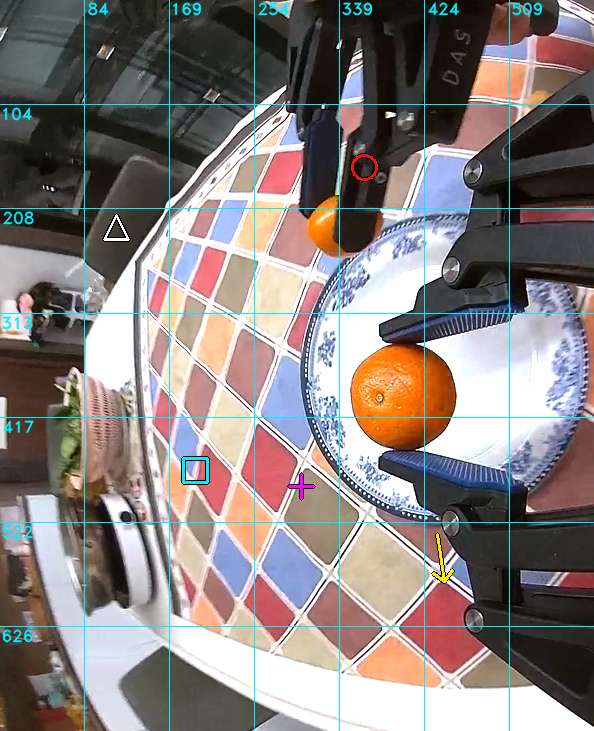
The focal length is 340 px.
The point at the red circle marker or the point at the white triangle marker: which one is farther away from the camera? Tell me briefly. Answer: Probably the point at the white triangle marker.
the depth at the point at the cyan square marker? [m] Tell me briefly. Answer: 0.420m.
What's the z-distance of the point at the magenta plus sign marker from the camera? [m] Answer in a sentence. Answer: That's 0.295m.
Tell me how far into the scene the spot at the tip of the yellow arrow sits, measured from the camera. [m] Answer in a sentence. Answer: The spot at the tip of the yellow arrow sits about 0.192m away.
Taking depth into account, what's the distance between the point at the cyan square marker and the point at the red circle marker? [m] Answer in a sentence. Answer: I get 0.410m.
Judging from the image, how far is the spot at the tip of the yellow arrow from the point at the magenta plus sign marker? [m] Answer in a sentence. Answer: I'd say 0.154m.
